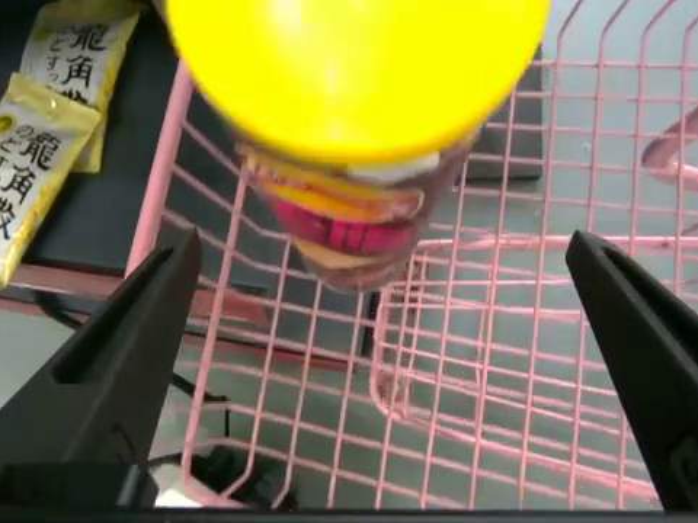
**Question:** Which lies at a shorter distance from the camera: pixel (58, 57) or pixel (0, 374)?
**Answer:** Pixel (58, 57)

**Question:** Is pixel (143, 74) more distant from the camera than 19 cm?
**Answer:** Yes

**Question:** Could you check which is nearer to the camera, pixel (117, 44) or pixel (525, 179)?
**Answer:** Pixel (117, 44)

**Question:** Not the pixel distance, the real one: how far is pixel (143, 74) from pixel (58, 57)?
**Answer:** About 9.2 cm

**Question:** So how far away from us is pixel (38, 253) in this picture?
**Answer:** About 46.4 cm

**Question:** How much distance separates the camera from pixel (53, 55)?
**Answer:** About 49.2 cm

